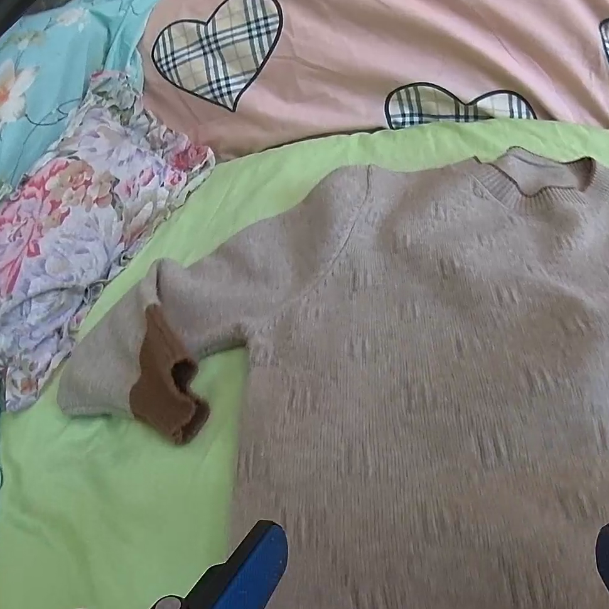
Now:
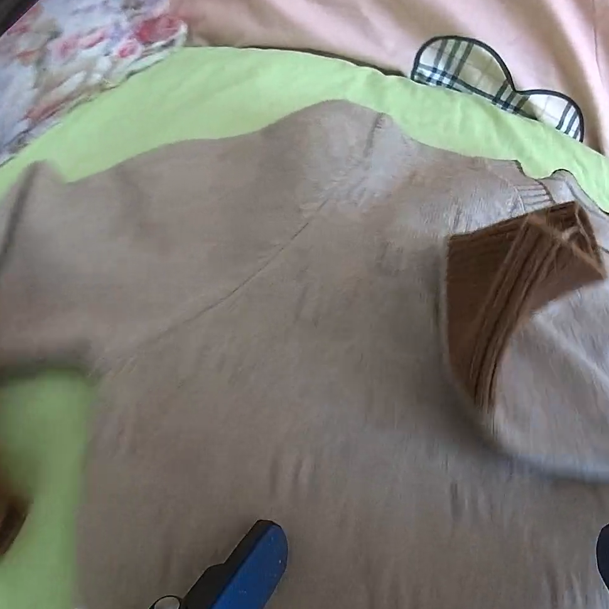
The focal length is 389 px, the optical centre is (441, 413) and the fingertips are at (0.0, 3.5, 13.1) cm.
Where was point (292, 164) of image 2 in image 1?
[326, 214]
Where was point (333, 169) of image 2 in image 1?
[351, 208]
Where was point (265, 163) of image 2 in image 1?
[311, 218]
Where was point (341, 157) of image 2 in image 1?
[353, 200]
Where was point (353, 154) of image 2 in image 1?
[360, 195]
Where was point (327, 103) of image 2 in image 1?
[335, 171]
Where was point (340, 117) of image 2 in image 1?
[344, 177]
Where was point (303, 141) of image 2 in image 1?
[327, 199]
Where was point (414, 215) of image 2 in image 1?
[410, 216]
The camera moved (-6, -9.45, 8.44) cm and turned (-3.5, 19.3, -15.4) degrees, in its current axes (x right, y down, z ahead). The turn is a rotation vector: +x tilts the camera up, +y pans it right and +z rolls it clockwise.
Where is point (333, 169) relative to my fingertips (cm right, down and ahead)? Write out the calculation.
Match in image 1: (351, 208)
Lens distortion: too large to triangulate
Depth ≈ 16.7 cm
Right of the camera ≈ -5.6 cm
Down from the camera ≈ -12.6 cm
From the fingertips = (right, down, depth) - fingertips = (-5.6, -12.6, 16.7) - (0.0, 3.5, 13.1) = (-5.6, -16.1, 3.6) cm
If I closed now, would that point be between the fingertips? no
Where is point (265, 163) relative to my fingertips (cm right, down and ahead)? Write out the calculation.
Match in image 1: (311, 218)
Lens distortion: significant, but it mostly cancels in the depth
Corrected for the turn = (311, 218) rotated by (3.5, -19.3, 15.4) degrees = (211, 96)
Parallax in y = 96 - 163 = -67 px
Pixels from centre = 96 - 413 = -317 px
Depth = (focal length × move down - pixels from centre × move ahead) / parallax = (389 × (-9.45) - (-317) × 8.44) / (-67) = (-3676.05 - (-2675.48)) / (-67) = -1000.57 / (-67) = 14.9 cm
Right of the camera ≈ -8.8 cm
Down from the camera ≈ -12.4 cm
From the fingertips = (right, down, depth) - fingertips = (-8.8, -12.4, 14.9) - (0.0, 3.5, 13.1) = (-8.8, -15.9, 1.8) cm
If I closed now, would that point be between the fingertips? no
